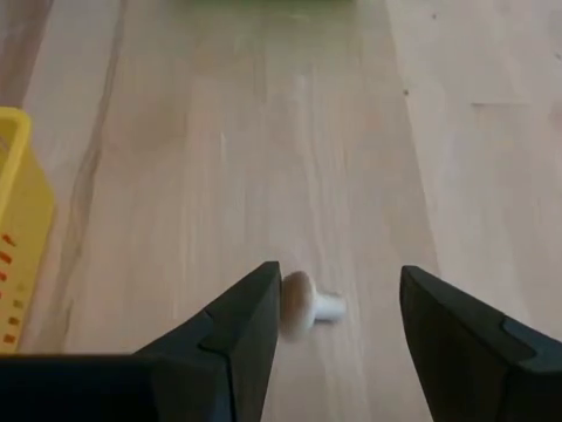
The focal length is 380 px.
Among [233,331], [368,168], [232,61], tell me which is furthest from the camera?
[232,61]

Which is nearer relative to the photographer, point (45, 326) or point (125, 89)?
point (45, 326)

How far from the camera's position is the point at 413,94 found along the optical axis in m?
0.254

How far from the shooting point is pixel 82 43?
0.252 metres

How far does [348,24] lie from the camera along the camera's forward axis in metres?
0.277

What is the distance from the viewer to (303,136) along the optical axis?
0.767ft

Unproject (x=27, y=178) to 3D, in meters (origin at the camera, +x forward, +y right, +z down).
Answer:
(0.162, -0.104, -0.013)

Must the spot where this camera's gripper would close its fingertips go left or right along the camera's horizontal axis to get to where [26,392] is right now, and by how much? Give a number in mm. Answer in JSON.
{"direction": "left", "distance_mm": 42}

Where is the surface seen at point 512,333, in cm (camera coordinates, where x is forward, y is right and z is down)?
(6.4, 4.1, 2.2)

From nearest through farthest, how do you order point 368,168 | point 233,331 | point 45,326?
point 233,331
point 45,326
point 368,168

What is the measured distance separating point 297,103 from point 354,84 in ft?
0.140

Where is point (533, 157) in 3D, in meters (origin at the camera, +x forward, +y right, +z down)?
(0.239, 0.168, -0.035)

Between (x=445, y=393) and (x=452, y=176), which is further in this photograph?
(x=452, y=176)

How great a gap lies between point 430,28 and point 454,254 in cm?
18.1

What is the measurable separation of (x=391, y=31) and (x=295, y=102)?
0.338ft

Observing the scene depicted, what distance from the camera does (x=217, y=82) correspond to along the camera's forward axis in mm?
246

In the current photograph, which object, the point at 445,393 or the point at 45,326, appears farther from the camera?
the point at 45,326

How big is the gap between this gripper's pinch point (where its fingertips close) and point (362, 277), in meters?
0.097

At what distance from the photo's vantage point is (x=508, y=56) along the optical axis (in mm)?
275

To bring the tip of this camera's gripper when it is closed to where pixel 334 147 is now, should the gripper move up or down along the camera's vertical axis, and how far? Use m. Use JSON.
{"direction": "up", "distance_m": 0.058}

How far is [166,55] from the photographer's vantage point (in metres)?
0.253

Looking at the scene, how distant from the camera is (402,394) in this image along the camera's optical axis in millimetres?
177

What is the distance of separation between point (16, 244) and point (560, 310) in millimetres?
268

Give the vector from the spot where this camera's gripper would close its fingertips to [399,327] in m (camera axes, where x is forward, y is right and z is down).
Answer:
(0.082, 0.043, 0.041)

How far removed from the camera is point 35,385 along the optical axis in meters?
0.037

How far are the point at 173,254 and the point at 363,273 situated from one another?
100mm

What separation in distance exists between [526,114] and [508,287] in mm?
130
